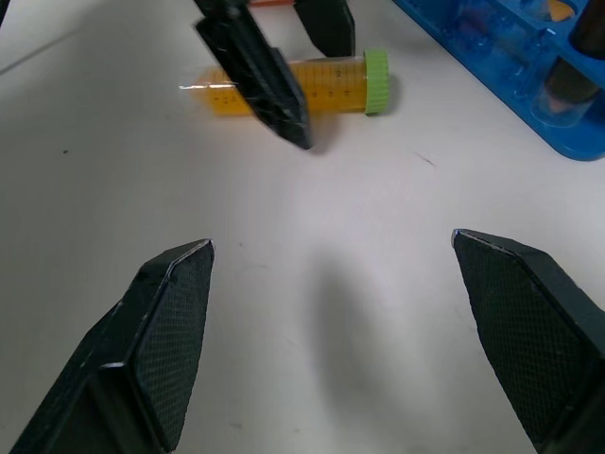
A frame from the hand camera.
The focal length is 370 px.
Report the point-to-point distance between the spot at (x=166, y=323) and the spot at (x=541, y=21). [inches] roughly 9.0 inches
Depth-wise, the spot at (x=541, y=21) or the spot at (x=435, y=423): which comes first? the spot at (x=435, y=423)
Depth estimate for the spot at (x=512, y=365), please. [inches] roughly 2.9 inches
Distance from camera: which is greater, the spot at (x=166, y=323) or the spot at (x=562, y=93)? the spot at (x=562, y=93)
